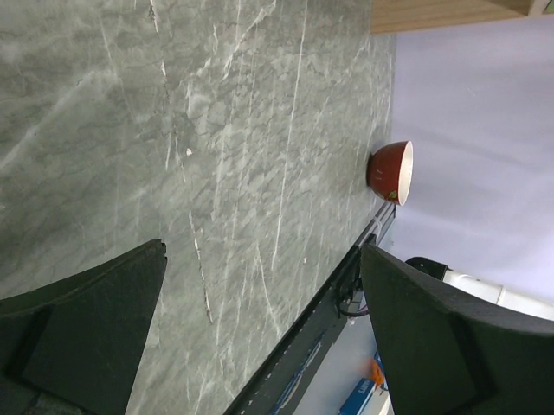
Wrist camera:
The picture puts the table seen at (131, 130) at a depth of 197 mm.
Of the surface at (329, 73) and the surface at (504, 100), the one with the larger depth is the surface at (504, 100).
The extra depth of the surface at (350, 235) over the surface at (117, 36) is 400 mm.
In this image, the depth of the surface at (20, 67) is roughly 146 mm.
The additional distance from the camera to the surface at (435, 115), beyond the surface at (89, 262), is 529 mm.
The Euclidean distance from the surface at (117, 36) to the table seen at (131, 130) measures 50 mm.
